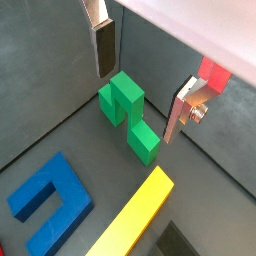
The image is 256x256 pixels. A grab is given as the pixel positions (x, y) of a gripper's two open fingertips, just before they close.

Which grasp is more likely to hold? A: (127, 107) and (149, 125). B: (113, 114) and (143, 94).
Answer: B

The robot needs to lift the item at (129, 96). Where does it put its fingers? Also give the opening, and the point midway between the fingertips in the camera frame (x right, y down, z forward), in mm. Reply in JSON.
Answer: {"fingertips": [[125, 126], [150, 102]], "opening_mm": 64, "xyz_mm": [25, -21, 288]}

